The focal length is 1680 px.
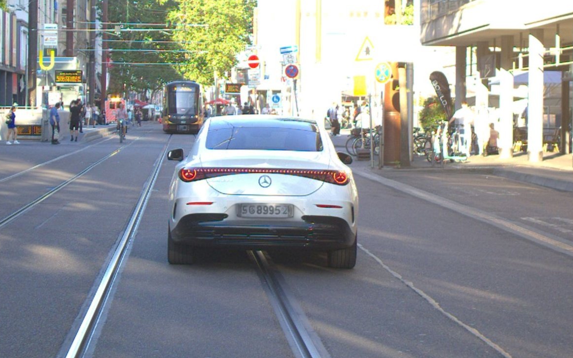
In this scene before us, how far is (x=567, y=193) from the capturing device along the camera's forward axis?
32.7 m

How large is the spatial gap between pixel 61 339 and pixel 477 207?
18030 millimetres

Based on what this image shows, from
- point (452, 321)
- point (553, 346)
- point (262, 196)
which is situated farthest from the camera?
point (262, 196)

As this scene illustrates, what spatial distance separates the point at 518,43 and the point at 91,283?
39.5 m

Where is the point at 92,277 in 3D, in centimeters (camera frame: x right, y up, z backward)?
(-174, -88, -1508)

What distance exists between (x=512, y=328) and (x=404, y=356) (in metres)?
2.01

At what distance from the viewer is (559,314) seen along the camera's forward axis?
43.6 ft

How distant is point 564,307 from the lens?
13943 millimetres

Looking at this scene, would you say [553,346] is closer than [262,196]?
Yes

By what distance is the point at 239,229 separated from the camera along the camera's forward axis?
591 inches

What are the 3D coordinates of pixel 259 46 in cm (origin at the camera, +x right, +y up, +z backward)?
(-113, 558, -7103)

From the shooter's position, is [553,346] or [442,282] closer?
[553,346]

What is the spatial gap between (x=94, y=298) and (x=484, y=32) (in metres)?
39.7

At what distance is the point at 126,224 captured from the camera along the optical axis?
21988mm

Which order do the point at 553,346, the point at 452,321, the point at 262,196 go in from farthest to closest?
the point at 262,196 > the point at 452,321 > the point at 553,346

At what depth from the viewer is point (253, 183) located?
15.1 m

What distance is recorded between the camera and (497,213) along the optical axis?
26934mm

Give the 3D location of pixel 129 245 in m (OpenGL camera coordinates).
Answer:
(-1.77, -0.75, -18.94)

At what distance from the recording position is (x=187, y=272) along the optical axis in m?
15.6

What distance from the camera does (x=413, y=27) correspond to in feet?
148

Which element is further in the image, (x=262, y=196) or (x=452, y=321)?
(x=262, y=196)

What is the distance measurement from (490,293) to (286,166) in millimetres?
2127

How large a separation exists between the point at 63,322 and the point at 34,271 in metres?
3.69
